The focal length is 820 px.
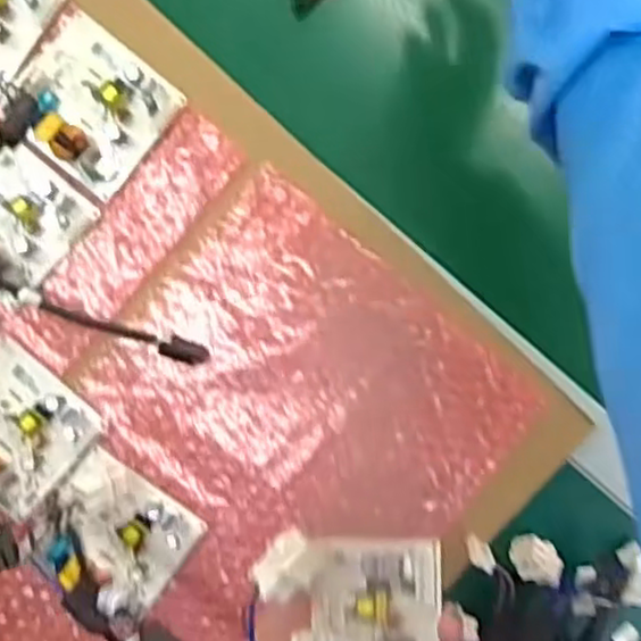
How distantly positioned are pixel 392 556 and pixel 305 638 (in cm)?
7.0

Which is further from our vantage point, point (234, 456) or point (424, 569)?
point (234, 456)

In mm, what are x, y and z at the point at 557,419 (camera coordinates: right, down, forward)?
(153, 64, 516)

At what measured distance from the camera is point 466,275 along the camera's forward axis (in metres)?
0.644

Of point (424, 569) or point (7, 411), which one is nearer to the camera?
point (424, 569)

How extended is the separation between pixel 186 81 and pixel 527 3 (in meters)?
0.231

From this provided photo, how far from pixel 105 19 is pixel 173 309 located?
0.189 m

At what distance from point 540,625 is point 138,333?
0.321 metres

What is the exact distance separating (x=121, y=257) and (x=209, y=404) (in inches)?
4.36

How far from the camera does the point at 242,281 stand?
53.8cm

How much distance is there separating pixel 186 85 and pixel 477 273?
26.0 centimetres

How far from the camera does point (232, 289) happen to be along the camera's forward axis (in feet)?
1.764

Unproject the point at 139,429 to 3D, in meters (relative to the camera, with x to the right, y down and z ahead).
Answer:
(-0.117, 0.070, 0.529)

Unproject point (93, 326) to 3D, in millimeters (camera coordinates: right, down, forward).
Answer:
(-146, 5, 533)

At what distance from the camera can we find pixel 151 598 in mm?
519

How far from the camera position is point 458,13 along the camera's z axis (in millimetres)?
629

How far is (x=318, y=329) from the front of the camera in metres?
0.535

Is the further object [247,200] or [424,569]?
[247,200]

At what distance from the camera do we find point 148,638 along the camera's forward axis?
14.46 inches

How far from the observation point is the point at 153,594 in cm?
52.0

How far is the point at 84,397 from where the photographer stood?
52.7 centimetres
